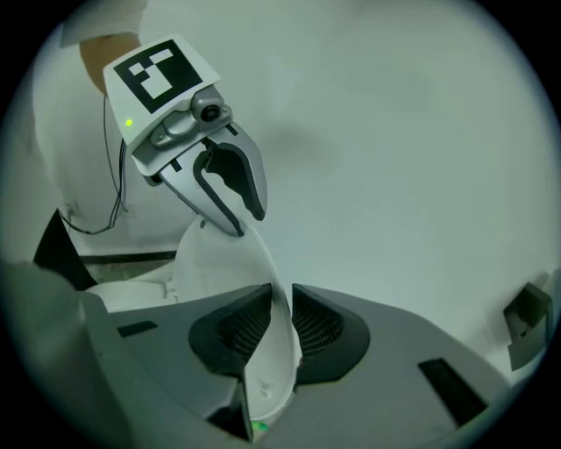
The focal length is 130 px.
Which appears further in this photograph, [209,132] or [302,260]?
[302,260]

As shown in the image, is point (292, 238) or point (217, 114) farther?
point (292, 238)

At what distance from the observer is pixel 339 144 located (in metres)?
0.355

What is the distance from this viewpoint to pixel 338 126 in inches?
13.75

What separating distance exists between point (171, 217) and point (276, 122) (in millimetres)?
693

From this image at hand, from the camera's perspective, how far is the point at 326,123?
1.239 feet

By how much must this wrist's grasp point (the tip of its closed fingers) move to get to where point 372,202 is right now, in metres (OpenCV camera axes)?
(0.246, -0.104, 0.197)

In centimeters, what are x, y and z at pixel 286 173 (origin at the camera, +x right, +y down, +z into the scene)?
(2.0, -19.5, 51.4)

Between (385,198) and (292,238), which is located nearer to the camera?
(385,198)

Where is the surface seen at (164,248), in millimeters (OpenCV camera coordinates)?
(-724, 167, 660)

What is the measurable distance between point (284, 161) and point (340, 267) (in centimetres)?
44.2

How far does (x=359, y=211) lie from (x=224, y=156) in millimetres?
342

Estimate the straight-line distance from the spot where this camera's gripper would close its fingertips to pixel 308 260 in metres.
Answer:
0.370

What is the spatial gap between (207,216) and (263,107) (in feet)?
1.872

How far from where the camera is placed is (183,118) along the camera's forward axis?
0.084 meters

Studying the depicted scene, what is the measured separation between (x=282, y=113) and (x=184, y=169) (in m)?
0.598

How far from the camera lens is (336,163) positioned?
1.214 feet

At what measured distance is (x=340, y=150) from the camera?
1.167ft

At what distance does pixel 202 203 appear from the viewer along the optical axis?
11.4 cm

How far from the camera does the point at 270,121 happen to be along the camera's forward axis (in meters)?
0.518

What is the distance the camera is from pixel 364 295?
31.3 centimetres

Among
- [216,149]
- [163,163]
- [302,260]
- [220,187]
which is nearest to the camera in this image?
[163,163]

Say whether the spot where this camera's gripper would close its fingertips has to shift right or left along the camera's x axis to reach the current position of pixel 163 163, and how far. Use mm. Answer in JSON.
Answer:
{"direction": "left", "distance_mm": 96}

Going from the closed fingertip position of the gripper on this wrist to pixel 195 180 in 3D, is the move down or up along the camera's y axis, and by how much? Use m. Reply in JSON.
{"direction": "up", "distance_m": 0.092}

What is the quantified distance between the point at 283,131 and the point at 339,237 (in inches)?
19.06

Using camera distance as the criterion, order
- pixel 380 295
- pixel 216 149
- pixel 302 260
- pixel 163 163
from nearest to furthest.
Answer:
pixel 163 163 → pixel 216 149 → pixel 380 295 → pixel 302 260

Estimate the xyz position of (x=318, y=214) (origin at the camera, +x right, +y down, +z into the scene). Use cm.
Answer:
(12.2, -2.4, 42.3)
